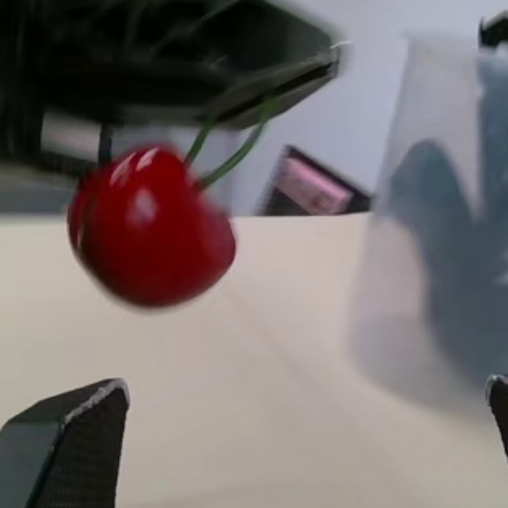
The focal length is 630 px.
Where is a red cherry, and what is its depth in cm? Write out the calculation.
Location: (154, 228)
Opposite edges: (101, 166), (195, 296)
Apparent size = sqrt((195 - 101)^2 + (296 - 166)^2) = 160 px
Real size: about 3.3 cm
Depth = focal length * real size / apparent size = 630 * 3.3 / 160 = 13.0 cm
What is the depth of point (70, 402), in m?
0.084
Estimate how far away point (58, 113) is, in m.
0.154
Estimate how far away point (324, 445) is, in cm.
43.2
